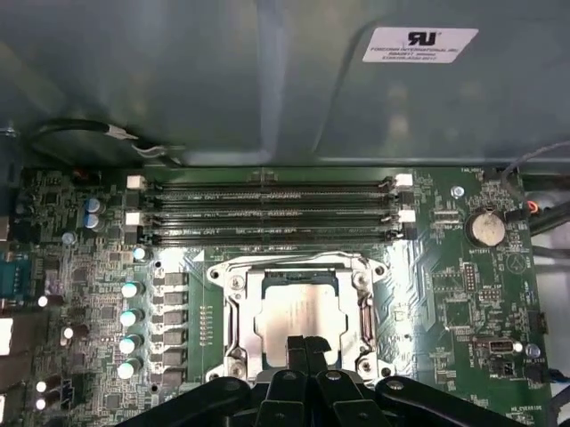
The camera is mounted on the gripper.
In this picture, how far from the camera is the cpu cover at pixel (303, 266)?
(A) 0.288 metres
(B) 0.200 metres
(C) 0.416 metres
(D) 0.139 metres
(B) 0.200 metres

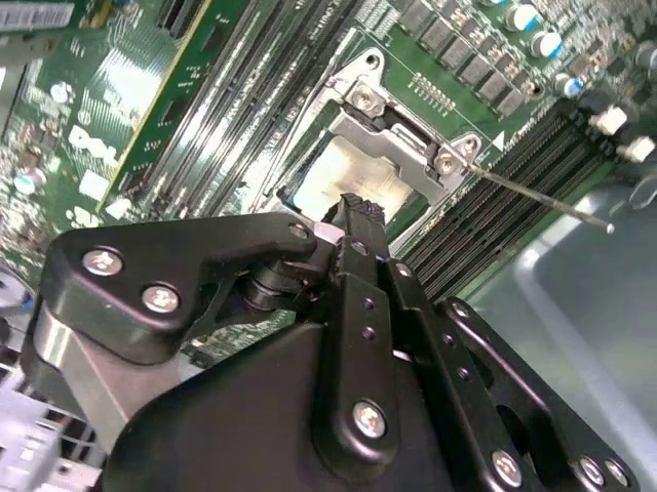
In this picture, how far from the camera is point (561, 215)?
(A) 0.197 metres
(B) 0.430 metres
(A) 0.197 metres

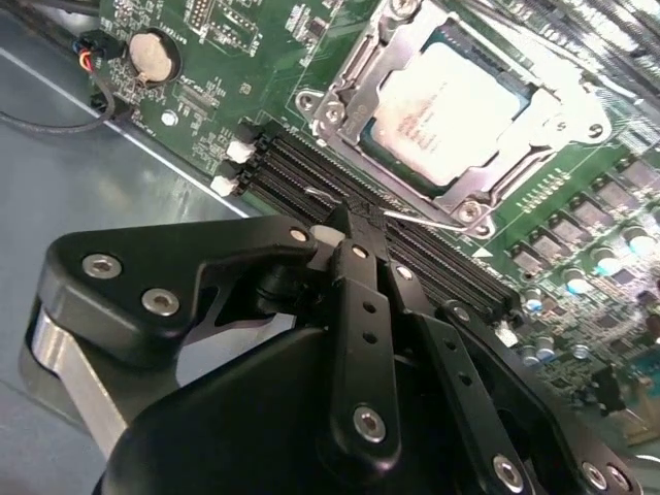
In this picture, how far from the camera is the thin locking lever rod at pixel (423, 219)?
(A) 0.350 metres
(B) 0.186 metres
(B) 0.186 metres

